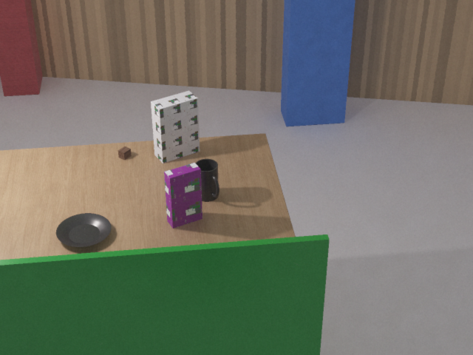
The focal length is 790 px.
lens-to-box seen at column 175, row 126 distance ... 8.6 feet
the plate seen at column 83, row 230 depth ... 7.8 feet
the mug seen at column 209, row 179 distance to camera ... 8.0 feet
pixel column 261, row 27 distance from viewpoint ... 15.6 feet
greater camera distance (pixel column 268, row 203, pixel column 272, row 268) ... pixel column 268, row 203
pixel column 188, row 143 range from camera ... 8.8 feet
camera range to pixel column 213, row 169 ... 8.0 feet
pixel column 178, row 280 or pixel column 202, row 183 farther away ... pixel column 202, row 183
